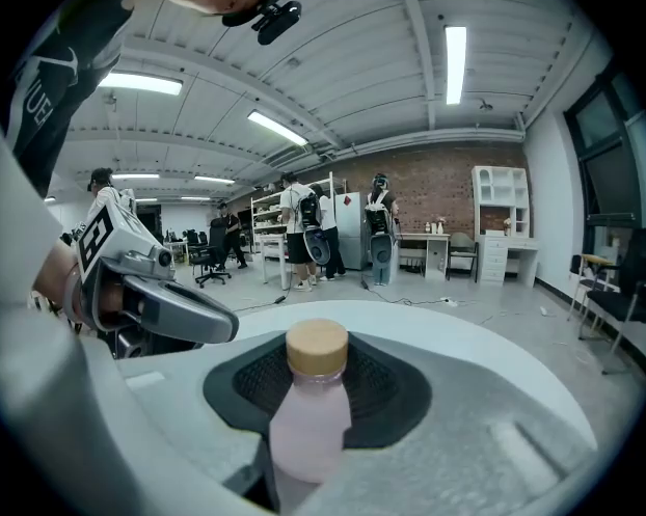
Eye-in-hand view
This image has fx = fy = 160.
**Question:** Which sits closer to the camera, the spot at (224, 292) or the spot at (239, 174), in this frame?
A: the spot at (224, 292) B: the spot at (239, 174)
**Answer:** A

**Question:** Distance of the spot at (245, 307) from the lens?
A: 1.71 meters B: 1.14 meters C: 3.85 meters D: 2.57 meters
**Answer:** A

**Question:** Let me know the depth of the spot at (352, 277).
A: 2.68 meters B: 1.46 meters
**Answer:** A

**Question:** Estimate the distance between the camera and the spot at (424, 169).
A: 2.53 meters B: 4.91 meters
**Answer:** A

**Question:** From the camera's point of view, is the spot at (231, 128) more than 1 meter away?
A: Yes B: No
**Answer:** A

**Question:** Calculate the distance from the spot at (236, 278) to the spot at (352, 277).
A: 15.14 meters B: 4.20 meters C: 7.98 meters D: 2.21 meters
**Answer:** D

**Question:** If I'm looking through this camera, how far away is the spot at (236, 278)?
A: 8.33 meters B: 2.84 meters C: 4.86 meters
**Answer:** B

